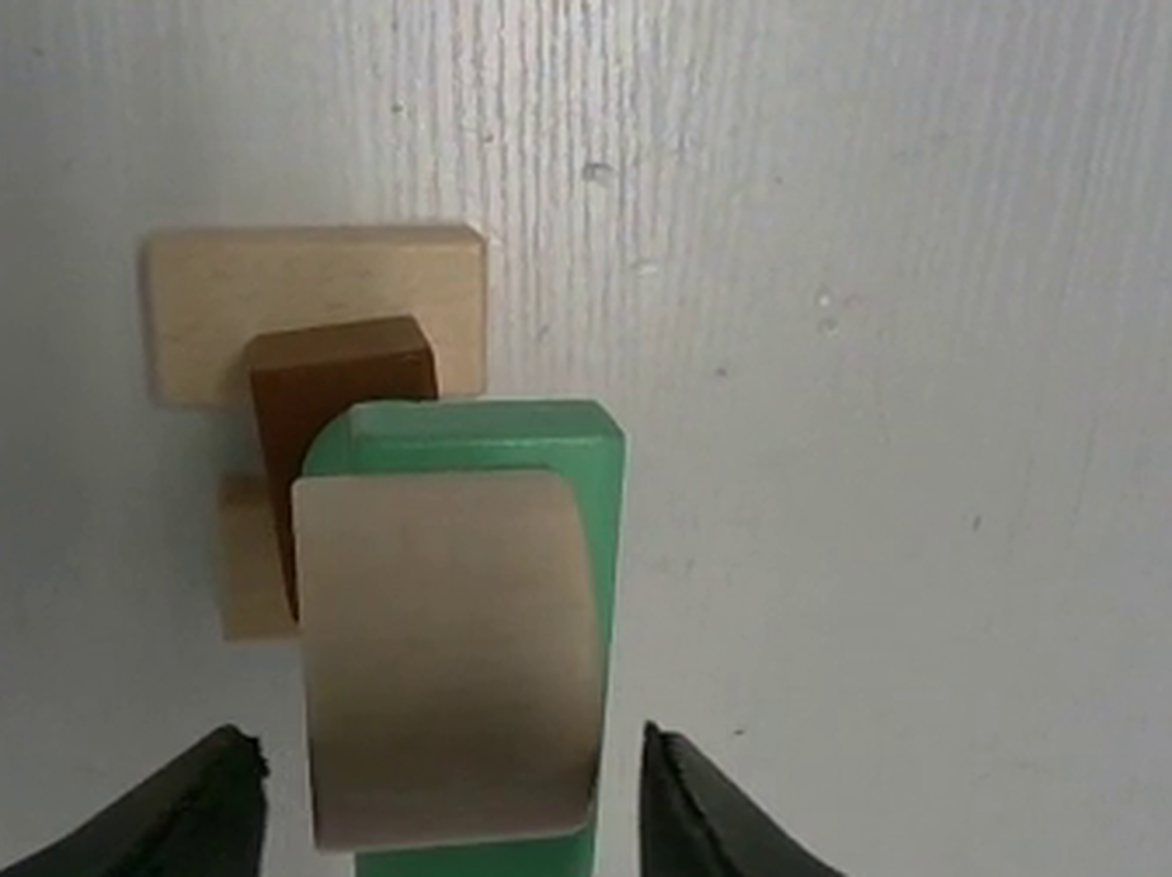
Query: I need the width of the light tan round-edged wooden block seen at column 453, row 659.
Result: about 31 mm
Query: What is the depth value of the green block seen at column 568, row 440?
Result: about 145 mm
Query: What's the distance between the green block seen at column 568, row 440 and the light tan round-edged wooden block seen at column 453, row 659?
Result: about 26 mm
